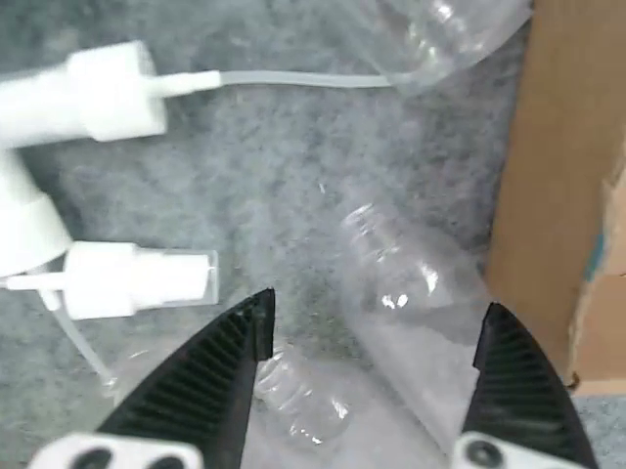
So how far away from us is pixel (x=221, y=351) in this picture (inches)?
About 4.2 inches.
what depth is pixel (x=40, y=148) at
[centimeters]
It's about 13.5 centimeters away.
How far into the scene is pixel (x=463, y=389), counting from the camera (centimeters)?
18.7 centimeters, roughly.
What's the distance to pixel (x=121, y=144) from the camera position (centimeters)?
13.7 centimeters.
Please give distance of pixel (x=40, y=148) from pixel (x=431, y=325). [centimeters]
It comes to 14.8 centimeters.
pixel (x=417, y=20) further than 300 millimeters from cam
no
